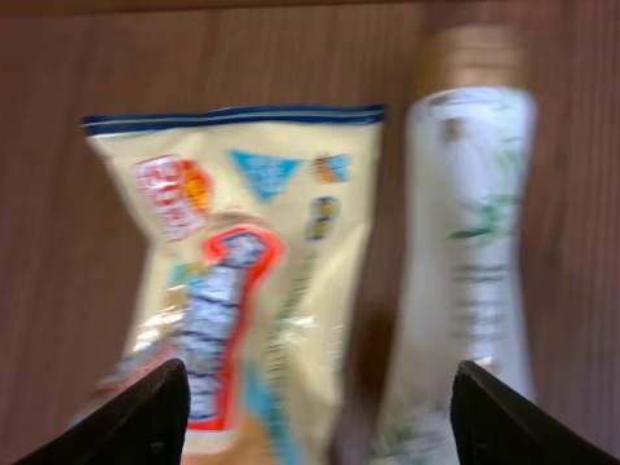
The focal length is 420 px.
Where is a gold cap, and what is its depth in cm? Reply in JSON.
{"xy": [469, 56], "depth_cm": 16.2}
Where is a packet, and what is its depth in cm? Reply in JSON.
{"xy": [246, 180], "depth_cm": 19.4}
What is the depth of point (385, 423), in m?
0.173
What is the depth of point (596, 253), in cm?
18.3
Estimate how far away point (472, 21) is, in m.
0.214
